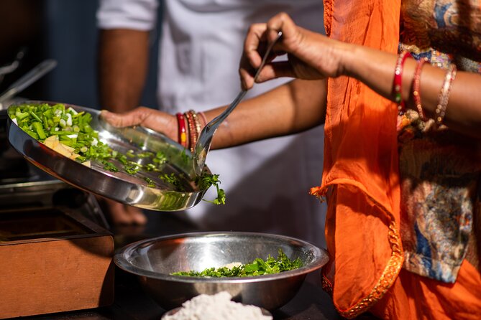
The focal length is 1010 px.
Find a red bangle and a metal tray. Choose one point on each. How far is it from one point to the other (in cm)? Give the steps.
Red bangle: at (418, 88), depth ≈ 112.5 cm
Metal tray: at (120, 179), depth ≈ 117.1 cm
Offset in the image plane ≈ 35.4 cm
Depth offset = 117.1 - 112.5 = 4.6 cm
Total distance = √(offset in the image plane² + depth offset²) = √(35.4² + 4.6²) = 35.7 cm
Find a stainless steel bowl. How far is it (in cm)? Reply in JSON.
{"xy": [217, 255], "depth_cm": 130.9}
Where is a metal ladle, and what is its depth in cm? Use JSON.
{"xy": [218, 120], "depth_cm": 128.6}
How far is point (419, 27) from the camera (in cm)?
121.4
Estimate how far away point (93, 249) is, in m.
1.247
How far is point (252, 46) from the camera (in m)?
1.197
